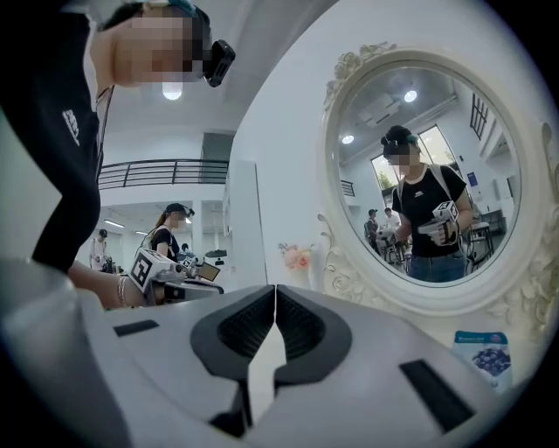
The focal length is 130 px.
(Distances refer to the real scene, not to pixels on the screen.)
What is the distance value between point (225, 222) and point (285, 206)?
3.965 ft

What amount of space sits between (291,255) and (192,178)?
3.976 m

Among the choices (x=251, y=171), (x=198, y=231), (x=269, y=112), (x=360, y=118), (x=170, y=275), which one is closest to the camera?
(x=170, y=275)

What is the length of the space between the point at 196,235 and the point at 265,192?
8.746 ft

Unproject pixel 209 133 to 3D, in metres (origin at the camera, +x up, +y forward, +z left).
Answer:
(3.060, 3.768, 2.389)

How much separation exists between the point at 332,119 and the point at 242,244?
982mm

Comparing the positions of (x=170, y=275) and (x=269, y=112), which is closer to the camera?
(x=170, y=275)

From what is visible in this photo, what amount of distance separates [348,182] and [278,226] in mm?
516

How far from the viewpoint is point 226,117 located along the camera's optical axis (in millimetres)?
3679

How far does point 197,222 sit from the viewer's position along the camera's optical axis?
291.7cm

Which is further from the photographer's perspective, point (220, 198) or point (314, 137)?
point (220, 198)

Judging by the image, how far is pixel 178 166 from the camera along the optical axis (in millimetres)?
3099

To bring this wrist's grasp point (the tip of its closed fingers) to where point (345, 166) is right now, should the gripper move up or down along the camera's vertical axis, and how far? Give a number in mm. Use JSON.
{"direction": "up", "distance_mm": 222}

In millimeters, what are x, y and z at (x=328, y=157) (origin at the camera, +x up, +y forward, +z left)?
(204, 383, -163)

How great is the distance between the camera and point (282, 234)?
75.4cm

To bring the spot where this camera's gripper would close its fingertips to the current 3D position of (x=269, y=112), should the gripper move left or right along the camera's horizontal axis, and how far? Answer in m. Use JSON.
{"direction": "left", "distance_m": 0.059}

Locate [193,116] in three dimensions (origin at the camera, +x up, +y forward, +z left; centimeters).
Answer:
(344.5, 319.7, 277.9)

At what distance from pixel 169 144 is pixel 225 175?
221.6 cm

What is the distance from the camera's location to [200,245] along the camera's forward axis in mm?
2800

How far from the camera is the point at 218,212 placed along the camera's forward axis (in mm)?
3953

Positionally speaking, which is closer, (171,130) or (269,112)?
(269,112)

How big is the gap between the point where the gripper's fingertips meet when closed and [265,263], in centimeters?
101.9

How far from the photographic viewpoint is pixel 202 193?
10.348 ft

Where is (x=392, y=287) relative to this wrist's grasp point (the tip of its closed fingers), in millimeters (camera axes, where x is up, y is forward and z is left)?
(-91, 108, -257)

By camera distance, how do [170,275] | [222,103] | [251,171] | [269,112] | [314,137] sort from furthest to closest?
[222,103], [251,171], [269,112], [314,137], [170,275]

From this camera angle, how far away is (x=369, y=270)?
0.269 metres

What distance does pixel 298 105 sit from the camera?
0.518 metres
